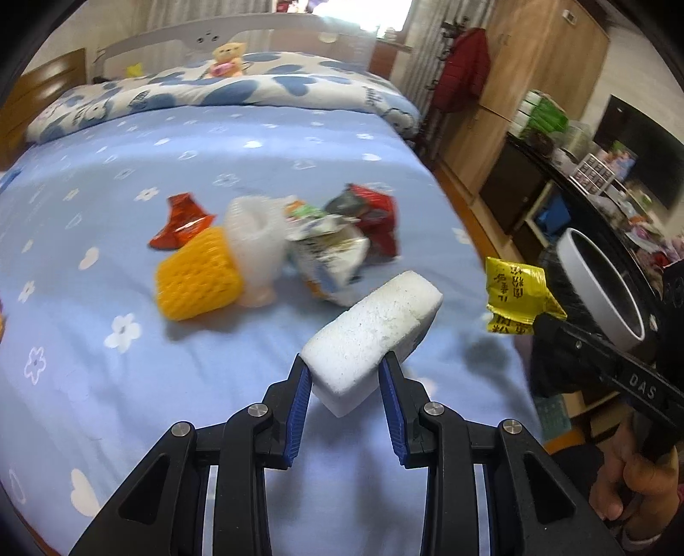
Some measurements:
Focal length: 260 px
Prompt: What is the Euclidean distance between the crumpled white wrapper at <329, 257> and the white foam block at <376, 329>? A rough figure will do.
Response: around 0.08 m

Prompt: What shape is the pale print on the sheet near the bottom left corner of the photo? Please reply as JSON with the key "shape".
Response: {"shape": "heart"}

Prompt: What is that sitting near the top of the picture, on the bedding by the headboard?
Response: A teddy bear

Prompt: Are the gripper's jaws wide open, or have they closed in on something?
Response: They are partly closed, with a white block between them.

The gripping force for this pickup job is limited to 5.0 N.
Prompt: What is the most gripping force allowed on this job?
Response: The gripping force is limited to 5.0 N.

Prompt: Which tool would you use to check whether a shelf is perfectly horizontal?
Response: A spirit level

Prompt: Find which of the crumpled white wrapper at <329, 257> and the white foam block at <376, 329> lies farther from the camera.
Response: the crumpled white wrapper

